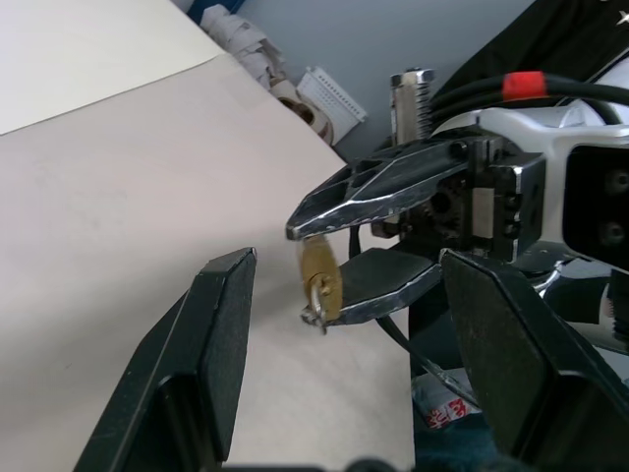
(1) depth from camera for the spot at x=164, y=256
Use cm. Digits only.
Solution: 26.8
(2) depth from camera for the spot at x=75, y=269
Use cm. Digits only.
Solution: 21.8
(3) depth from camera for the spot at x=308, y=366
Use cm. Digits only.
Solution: 29.3
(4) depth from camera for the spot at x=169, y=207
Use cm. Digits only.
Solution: 30.1
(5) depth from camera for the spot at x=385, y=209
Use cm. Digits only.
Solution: 11.8
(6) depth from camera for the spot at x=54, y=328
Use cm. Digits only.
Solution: 19.2
